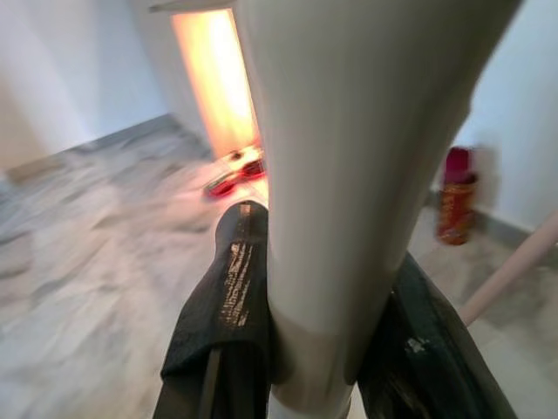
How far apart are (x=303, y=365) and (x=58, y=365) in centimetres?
118.6

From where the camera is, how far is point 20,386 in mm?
950

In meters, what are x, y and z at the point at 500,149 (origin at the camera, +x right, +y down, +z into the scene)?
(0.580, -0.158, 0.952)

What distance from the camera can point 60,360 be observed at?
99.3 cm

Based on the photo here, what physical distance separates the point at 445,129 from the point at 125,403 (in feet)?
3.375

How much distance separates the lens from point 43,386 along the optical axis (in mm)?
937

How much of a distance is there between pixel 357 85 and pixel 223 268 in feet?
0.125

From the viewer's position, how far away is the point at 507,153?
0.940m

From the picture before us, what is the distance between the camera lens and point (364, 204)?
0.060 meters

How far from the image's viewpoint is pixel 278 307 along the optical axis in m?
0.061

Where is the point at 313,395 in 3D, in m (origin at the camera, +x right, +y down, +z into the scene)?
(0.006, 0.038, 0.072)

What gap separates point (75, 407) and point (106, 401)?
80mm

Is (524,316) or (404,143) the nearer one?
(404,143)

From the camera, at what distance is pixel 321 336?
60mm

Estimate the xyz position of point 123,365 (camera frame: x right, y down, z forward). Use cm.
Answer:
(-43.2, 42.0, 94.8)

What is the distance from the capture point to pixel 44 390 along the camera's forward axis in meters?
0.926

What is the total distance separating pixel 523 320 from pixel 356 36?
1.075 meters

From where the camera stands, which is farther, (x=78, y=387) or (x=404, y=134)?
(x=78, y=387)

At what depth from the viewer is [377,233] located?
0.063 metres

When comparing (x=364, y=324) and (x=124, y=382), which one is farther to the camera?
(x=124, y=382)

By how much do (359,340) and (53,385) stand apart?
1.159 metres
